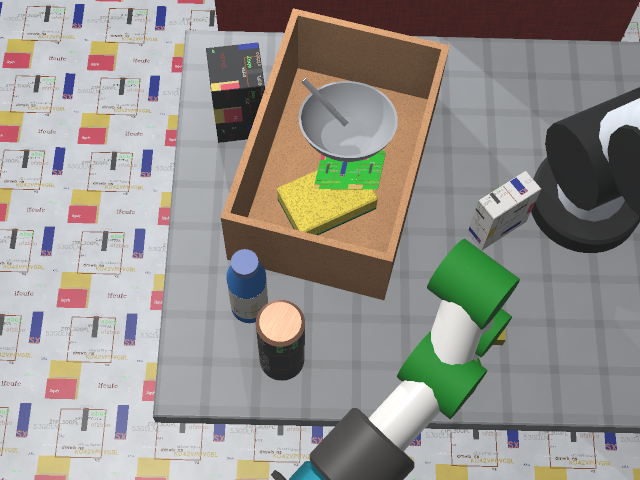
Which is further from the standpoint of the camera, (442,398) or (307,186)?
(307,186)

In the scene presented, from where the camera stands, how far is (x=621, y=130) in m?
1.092

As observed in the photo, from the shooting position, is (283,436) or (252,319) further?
(283,436)

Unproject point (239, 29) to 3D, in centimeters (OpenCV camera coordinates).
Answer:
(-15.6, -40.7, 204.1)

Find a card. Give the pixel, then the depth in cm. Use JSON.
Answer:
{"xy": [350, 173], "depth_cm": 129.7}

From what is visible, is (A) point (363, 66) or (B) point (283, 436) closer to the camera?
(A) point (363, 66)

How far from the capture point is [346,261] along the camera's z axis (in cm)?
120.9

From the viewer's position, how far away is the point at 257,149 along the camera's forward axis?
126.8 cm

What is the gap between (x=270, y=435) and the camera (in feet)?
6.616

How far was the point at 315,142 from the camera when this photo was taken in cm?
129.3

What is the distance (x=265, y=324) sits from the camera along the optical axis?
1.128 meters

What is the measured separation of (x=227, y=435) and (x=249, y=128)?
0.847 m

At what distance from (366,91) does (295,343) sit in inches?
14.09

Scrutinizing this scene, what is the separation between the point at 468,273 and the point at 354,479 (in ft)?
0.621

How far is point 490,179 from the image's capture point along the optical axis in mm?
1357

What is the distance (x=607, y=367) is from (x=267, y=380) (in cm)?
40.4

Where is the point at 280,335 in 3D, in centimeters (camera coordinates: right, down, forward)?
(-4.2, 10.2, 112.3)

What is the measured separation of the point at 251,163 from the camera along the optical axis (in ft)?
4.106
